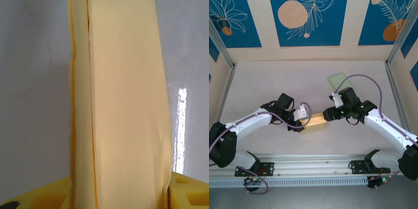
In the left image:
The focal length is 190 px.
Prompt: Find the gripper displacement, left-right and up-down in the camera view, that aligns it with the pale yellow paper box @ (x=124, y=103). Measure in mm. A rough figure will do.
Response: left 2 millimeters; up 44 millimeters

